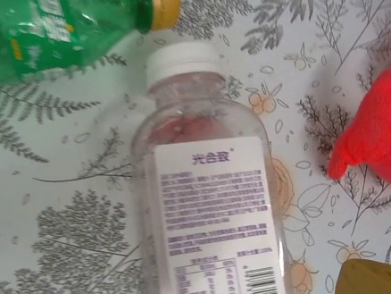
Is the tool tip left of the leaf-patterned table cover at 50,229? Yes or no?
no
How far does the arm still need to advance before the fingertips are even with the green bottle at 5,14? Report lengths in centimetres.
About 8.3 centimetres.
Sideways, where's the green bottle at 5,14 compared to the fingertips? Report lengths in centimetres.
That's 6.4 centimetres left.
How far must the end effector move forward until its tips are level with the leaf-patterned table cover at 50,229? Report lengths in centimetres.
It's 7.8 centimetres.
